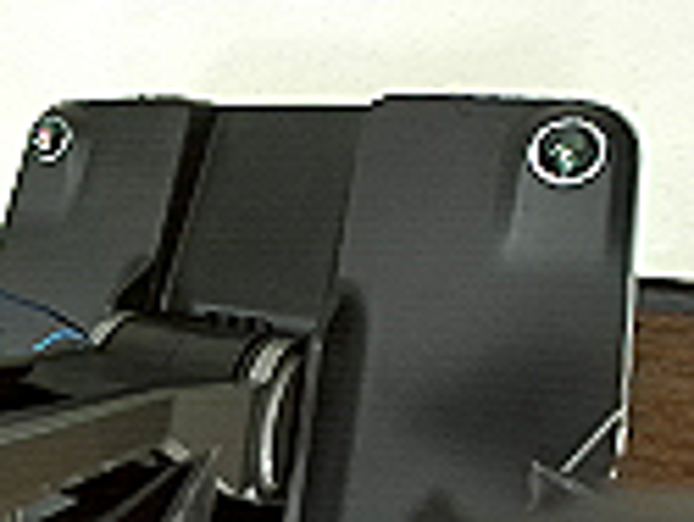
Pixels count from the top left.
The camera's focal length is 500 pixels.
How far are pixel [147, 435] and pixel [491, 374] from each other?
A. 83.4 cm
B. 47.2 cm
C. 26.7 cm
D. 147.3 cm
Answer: C.
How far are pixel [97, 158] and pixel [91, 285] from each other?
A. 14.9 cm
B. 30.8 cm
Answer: A.
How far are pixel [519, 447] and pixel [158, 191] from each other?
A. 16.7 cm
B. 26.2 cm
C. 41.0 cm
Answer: C.
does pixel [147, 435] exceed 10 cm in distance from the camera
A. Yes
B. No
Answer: A.
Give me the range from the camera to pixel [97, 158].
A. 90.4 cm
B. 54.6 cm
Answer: B.
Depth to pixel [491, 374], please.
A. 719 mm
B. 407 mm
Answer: B.
